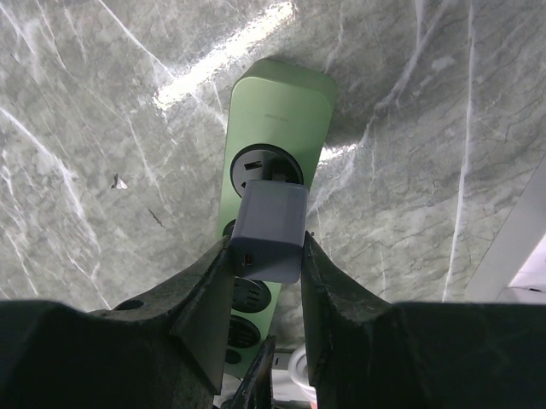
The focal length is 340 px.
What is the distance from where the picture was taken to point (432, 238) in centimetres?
20.1

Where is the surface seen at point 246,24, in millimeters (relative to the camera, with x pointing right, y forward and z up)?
(-16, 156, 84)

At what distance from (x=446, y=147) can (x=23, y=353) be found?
181 mm

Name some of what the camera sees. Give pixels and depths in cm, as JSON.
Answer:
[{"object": "grey block-shaped plug", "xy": [270, 225], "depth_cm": 13.2}, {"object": "green strip", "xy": [277, 111], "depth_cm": 14.5}]

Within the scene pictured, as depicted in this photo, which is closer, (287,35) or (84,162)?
(287,35)

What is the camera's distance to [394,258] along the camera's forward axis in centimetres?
21.6

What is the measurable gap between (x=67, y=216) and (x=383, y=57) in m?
0.246

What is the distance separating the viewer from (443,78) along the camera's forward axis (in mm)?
152

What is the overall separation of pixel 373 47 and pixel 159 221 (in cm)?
17.7

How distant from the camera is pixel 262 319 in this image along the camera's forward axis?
0.040 m

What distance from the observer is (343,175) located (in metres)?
0.190

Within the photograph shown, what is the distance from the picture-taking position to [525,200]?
0.171m

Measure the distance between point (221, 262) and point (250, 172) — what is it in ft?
0.203

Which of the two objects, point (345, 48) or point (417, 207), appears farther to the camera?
point (417, 207)

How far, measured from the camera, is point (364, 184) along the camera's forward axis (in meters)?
0.191

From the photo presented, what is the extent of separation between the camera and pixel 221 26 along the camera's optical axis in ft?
0.521

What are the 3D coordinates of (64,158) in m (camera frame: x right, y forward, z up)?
(-0.145, 0.224, 0.030)

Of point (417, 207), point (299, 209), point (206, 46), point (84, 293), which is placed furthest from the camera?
point (84, 293)
